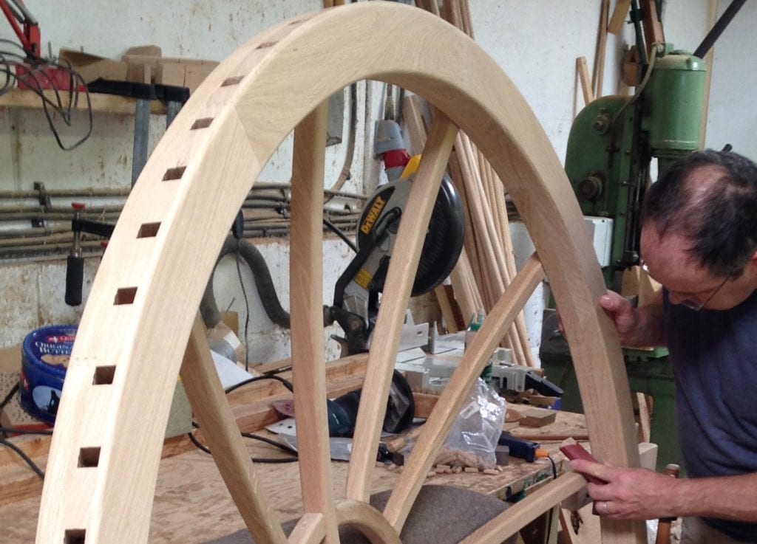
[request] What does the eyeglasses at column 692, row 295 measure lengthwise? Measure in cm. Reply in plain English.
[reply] Roughly 14 centimeters.
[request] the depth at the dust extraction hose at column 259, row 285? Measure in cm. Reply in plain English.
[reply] Its depth is about 318 centimeters.
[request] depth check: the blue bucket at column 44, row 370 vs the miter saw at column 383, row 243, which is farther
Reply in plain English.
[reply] Looks like the miter saw.
